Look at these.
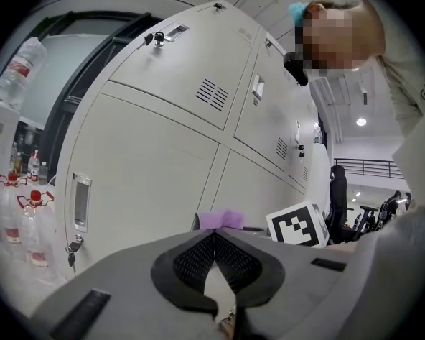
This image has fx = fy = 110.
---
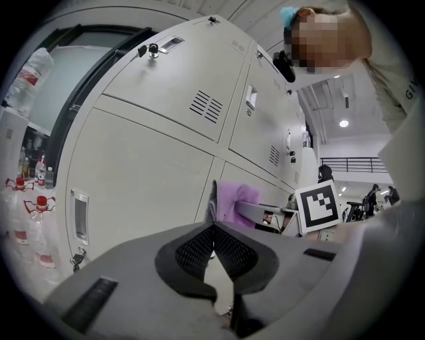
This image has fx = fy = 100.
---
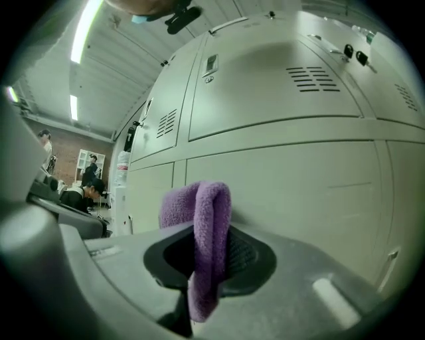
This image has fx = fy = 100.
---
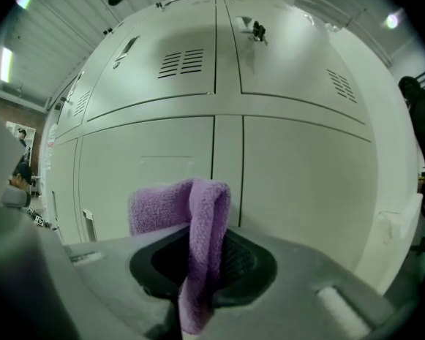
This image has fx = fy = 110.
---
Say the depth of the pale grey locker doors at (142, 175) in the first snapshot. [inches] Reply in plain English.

The pale grey locker doors at (142, 175) in the first snapshot has a depth from the camera of 6.6 in.

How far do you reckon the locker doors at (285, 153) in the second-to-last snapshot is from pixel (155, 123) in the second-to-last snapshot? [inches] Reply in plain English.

distance from the locker doors at (285, 153) in the second-to-last snapshot to pixel (155, 123) in the second-to-last snapshot is roughly 12.2 in

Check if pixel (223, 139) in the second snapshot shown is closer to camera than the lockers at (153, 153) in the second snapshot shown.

no

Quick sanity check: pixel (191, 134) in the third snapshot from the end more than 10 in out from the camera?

no

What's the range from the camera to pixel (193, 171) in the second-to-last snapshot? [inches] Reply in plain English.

The camera sees pixel (193, 171) in the second-to-last snapshot at a depth of 5.8 in.

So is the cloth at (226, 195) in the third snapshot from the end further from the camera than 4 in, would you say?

yes

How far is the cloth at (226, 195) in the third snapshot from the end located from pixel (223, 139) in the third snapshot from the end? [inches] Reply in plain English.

The distance from the cloth at (226, 195) in the third snapshot from the end to pixel (223, 139) in the third snapshot from the end is 5.0 in.

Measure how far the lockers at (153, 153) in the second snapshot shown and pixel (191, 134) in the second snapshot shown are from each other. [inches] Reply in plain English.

The lockers at (153, 153) in the second snapshot shown and pixel (191, 134) in the second snapshot shown sit about 3.1 in from each other.

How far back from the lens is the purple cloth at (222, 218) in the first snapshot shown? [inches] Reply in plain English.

The depth of the purple cloth at (222, 218) in the first snapshot shown is 9.0 in.

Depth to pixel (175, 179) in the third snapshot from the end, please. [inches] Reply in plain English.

The estimated depth of pixel (175, 179) in the third snapshot from the end from the camera is 6.9 in.

